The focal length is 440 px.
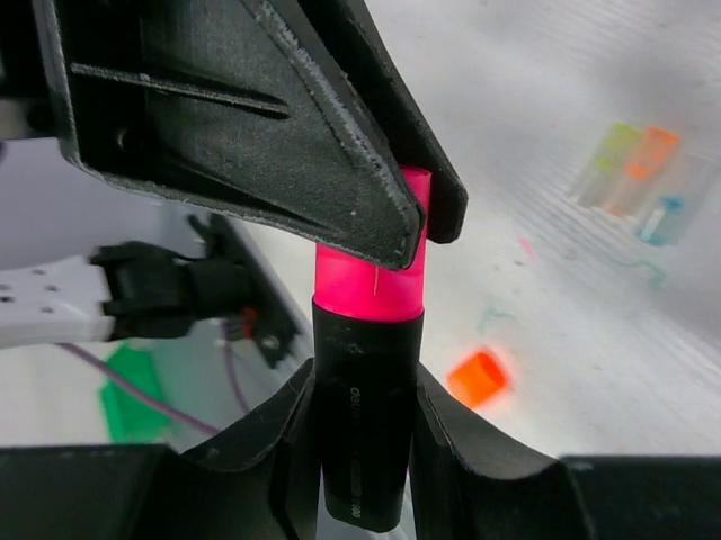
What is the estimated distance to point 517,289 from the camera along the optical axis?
250 millimetres

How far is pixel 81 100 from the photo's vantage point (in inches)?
3.65

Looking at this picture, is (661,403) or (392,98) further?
(661,403)

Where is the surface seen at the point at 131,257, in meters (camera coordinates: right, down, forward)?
(-0.212, -0.018, 0.392)

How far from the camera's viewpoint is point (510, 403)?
26.4 centimetres

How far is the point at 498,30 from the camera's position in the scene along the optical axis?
23.7cm

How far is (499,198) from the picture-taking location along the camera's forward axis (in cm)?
25.1

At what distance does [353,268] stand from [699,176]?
168mm

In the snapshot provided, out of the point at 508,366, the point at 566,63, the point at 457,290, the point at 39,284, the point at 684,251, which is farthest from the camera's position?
the point at 39,284

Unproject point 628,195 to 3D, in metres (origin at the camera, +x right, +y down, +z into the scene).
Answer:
(0.118, -0.038, 0.201)

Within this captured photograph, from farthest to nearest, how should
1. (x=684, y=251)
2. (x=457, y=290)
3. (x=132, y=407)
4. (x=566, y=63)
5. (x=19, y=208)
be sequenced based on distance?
1. (x=132, y=407)
2. (x=19, y=208)
3. (x=457, y=290)
4. (x=566, y=63)
5. (x=684, y=251)

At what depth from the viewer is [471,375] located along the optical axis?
27.1 centimetres

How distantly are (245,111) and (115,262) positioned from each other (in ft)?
1.178

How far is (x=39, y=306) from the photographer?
13.25 inches

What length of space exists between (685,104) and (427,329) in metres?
0.188

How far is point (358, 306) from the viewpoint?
9.8 cm

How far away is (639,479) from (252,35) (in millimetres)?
85

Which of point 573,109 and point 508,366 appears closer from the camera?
point 573,109

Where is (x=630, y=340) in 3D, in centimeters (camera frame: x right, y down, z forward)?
(12.4, 3.0, 20.9)

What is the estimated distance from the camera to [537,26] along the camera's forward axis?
0.221m

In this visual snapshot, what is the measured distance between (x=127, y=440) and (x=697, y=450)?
845 mm

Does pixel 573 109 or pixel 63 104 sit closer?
pixel 63 104

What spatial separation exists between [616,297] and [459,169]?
11.4 cm
